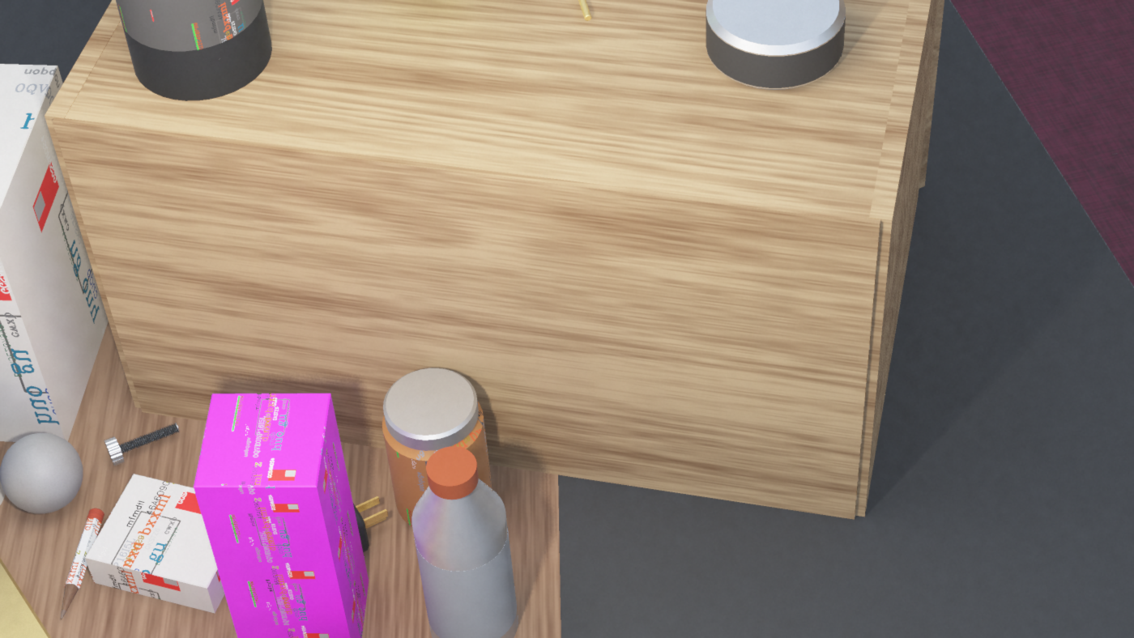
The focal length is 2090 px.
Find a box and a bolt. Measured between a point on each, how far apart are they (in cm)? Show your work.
Box: at (157, 546), depth ≈ 137.0 cm
Bolt: at (128, 445), depth ≈ 145.3 cm
Offset in the image plane ≈ 7.2 cm
Depth offset = 145.3 − 137.0 = 8.3 cm
Total distance = √(offset in the image plane² + depth offset²) = √(7.2² + 8.3²) = 11.0 cm
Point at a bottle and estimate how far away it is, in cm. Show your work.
Position in the image: (464, 551)
Edge pixels: (416, 549), (508, 539)
Size in the image = √((508 − 416)² + (549 − 539)²) = 93 px
Physical size ≈ 5.6 cm
Depth = focal length × physical size ÷ size in the image = 2090 × 5.6 ÷ 93 = 125.8 cm
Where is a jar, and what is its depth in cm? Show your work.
Position in the image: (428, 427)
Edge pixels: (386, 452), (485, 435)
Size in the image = √((485 − 386)² + (452 − 435)²) = 100 px
Physical size ≈ 6.5 cm
Depth = focal length × physical size ÷ size in the image = 2090 × 6.5 ÷ 100 = 135.8 cm
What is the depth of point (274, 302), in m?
1.365
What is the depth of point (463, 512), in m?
1.240
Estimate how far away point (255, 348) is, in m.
1.405
